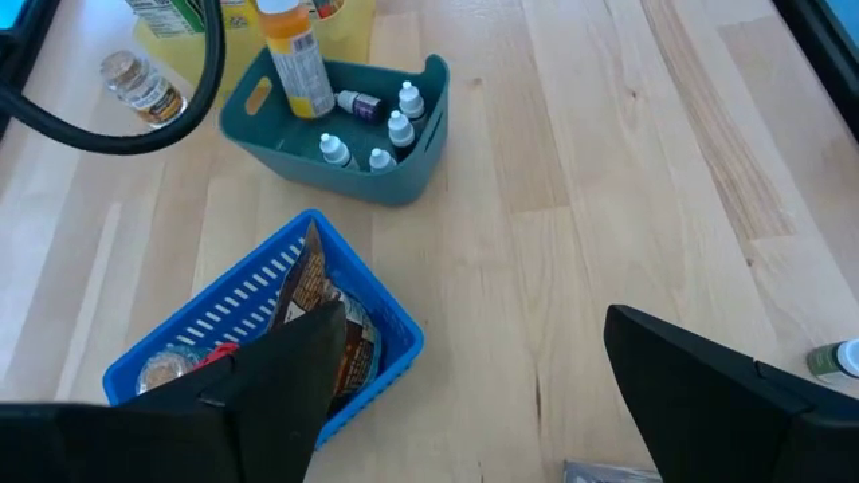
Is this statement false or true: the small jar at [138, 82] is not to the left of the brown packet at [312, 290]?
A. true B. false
B

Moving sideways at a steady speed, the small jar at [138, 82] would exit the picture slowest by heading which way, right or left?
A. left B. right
B

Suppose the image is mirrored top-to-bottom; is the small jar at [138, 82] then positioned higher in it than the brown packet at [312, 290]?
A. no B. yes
A

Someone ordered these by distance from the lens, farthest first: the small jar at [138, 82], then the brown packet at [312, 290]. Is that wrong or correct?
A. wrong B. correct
B

